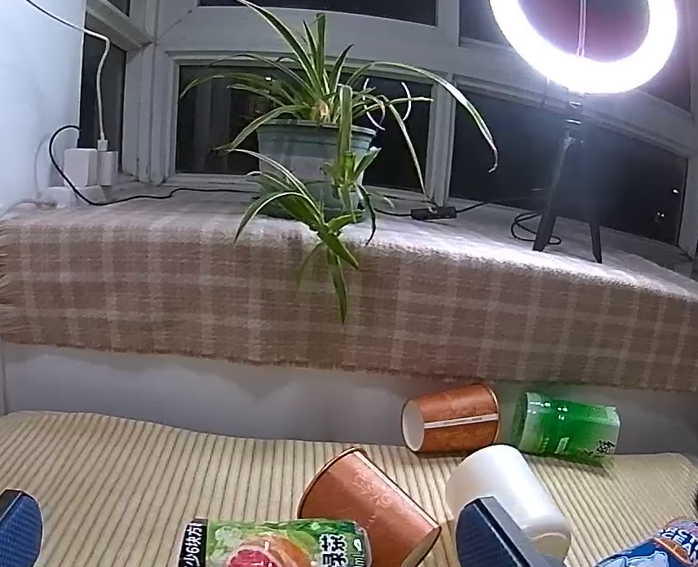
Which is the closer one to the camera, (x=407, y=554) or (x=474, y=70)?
(x=407, y=554)

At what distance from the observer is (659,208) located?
1.348 m

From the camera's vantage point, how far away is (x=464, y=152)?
124.0 centimetres

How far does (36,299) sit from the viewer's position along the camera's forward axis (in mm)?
447

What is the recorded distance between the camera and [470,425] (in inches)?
18.29

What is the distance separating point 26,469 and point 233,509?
18.6 centimetres

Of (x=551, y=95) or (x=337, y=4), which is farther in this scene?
(x=551, y=95)

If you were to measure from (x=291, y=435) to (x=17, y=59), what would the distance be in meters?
0.561

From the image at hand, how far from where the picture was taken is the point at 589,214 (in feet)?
1.977

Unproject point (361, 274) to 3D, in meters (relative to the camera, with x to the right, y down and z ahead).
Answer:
(0.012, -0.009, 0.482)

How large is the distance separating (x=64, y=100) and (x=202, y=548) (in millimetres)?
667

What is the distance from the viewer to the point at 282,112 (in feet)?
1.763

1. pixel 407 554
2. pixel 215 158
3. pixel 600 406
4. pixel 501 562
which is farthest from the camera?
pixel 215 158

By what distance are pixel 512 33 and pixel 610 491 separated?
54.7 centimetres

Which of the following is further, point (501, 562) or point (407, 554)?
point (407, 554)

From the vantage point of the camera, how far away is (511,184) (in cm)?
128.0

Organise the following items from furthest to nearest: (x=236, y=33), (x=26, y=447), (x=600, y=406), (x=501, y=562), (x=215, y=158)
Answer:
(x=215, y=158) → (x=236, y=33) → (x=600, y=406) → (x=26, y=447) → (x=501, y=562)

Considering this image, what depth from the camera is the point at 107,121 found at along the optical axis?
0.989 m

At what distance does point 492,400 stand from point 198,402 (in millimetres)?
303

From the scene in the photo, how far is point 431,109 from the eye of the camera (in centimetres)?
120.6

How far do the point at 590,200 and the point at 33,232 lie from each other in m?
0.657

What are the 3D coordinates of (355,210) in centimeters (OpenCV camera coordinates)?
(0.7, -6.3, 43.4)

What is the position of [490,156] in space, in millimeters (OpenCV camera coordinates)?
(376, -335, 1253)
